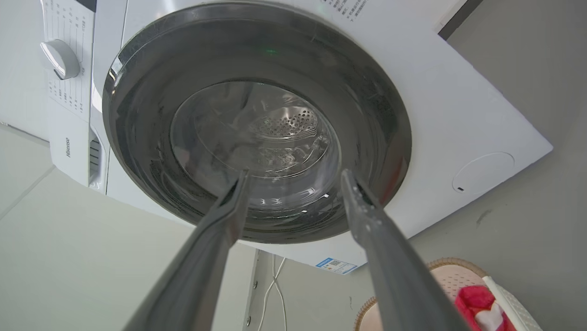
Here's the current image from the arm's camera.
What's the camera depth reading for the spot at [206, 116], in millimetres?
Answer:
Roughly 395 mm
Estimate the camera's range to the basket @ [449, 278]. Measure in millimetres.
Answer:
Roughly 400 mm
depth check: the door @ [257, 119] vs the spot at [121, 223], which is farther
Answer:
The spot at [121, 223]
